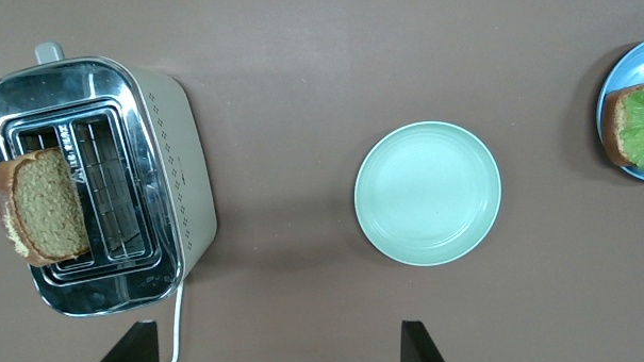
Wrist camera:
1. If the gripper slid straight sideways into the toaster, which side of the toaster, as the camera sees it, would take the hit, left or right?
right
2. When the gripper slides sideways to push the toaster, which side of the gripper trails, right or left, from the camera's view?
right
